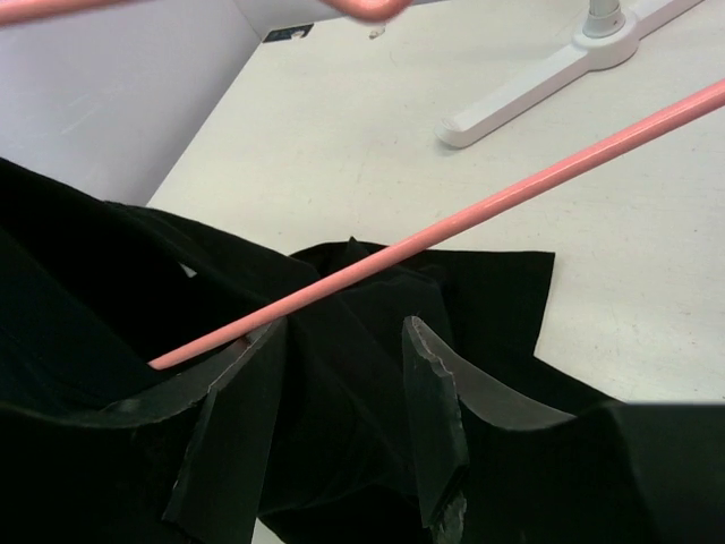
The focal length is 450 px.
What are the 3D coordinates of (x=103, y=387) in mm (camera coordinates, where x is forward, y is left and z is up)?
(134, 79, -33)

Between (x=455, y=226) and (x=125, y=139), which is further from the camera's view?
(x=125, y=139)

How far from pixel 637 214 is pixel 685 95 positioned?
13.1 centimetres

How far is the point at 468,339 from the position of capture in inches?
14.06

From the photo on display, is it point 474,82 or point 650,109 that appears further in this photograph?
point 474,82

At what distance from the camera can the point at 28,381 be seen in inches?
5.13

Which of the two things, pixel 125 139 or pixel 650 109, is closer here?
pixel 650 109

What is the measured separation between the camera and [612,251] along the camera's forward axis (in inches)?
13.55

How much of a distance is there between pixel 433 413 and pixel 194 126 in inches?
31.63

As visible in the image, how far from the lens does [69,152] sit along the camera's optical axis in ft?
2.06

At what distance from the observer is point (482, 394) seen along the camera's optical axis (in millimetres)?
83

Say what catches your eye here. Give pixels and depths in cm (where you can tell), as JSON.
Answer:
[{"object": "t-shirt", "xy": [476, 283], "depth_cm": 38.0}, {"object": "hanger bar", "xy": [510, 204]}]

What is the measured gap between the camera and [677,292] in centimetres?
30.9

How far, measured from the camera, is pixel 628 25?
1.355ft

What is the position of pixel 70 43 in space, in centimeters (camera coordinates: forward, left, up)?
(60.2, 40.1, 32.3)

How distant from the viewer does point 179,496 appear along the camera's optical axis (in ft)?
0.21

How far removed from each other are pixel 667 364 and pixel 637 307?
0.04 meters

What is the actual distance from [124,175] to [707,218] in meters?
0.74
